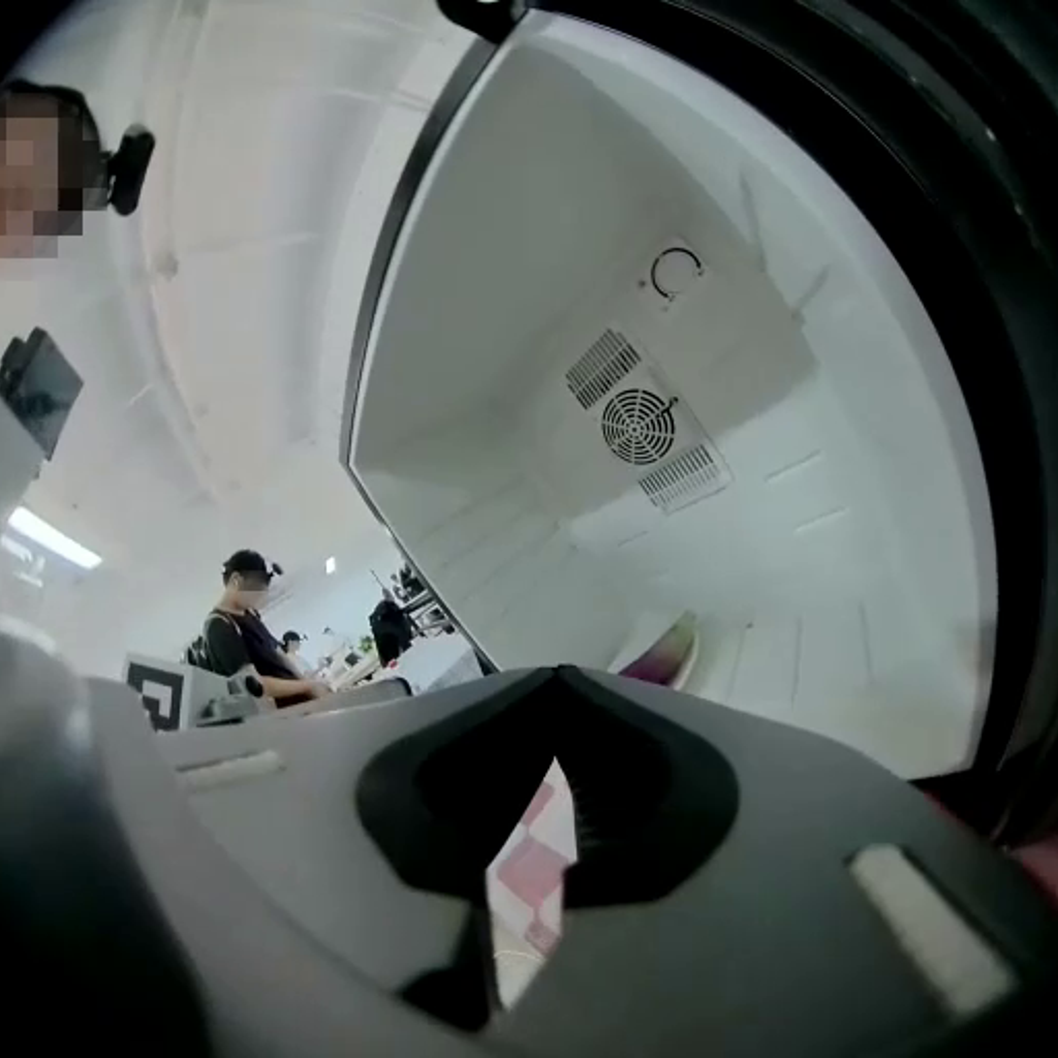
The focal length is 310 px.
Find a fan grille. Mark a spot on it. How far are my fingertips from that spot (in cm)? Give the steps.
Where the fingertips would meet: pixel (542, 668), depth ≈ 10.7 cm
Fan grille: pixel (635, 416), depth ≈ 32.3 cm
Ahead = object depth - fingertip depth = 32.3 - 10.7 = 21.6 cm
Right of the fingertips ≈ 8.6 cm
Down from the fingertips ≈ -16.6 cm
Straight-line distance = √(ahead² + right² + down²) = √(21.6² + 8.6² + (-16.6)²) = 28.6 cm
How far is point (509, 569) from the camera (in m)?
0.38
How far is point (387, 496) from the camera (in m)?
0.32
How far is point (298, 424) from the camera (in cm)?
294.3
